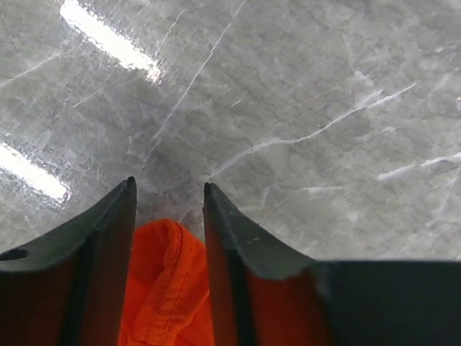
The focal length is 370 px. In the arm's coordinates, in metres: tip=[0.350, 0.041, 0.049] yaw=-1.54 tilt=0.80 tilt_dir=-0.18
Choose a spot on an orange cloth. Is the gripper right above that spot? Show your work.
Orange cloth: at (167, 330)
Going straight down, the gripper lands at: (157, 173)
Gap right in the image ≈ 0.002 m
Gap up in the image ≈ -0.070 m
Image right, in the arm's axes = (cos(yaw), sin(yaw)) = (cos(-1.54), sin(-1.54)) = (0.031, -1.000)
Image up, in the arm's axes = (-sin(yaw), cos(yaw)) = (1.000, 0.031)
Move = gap right * image right + gap up * image up = 0.002 * (0.031, -1.000) + (-0.070) * (1.000, 0.031) = (-0.070, -0.004) m
New position = tip + move = (0.350, 0.041) + (-0.070, -0.004) = (0.280, 0.037) m
Distance to move = sqrt((-0.070)^2 + (-0.004)^2) = 0.070 m
Lined up (within 0.02 m)? 0.070 >= 0.02, so no
